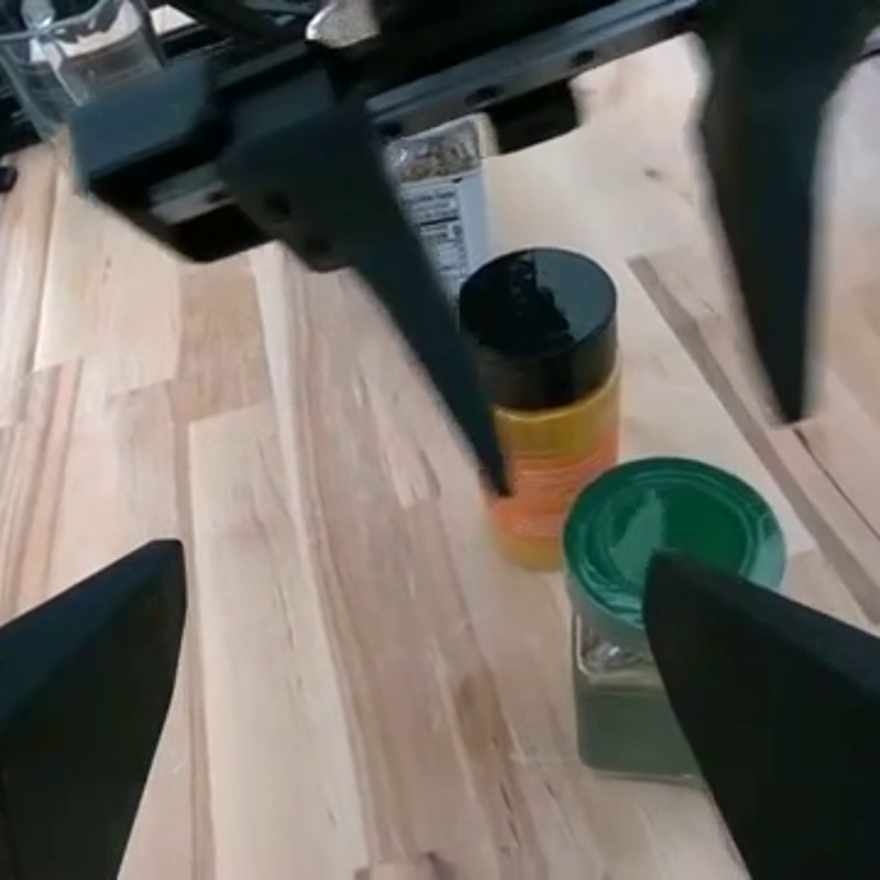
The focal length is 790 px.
Within the frame, could more equal-width items be lined up side by side to the left of the green-lidded jar than to its right?
1) yes 2) no
-> 1)
From the camera's view, which side of the green-lidded jar, right or left, is nearer to the gripper?
1) left 2) right
-> 1)
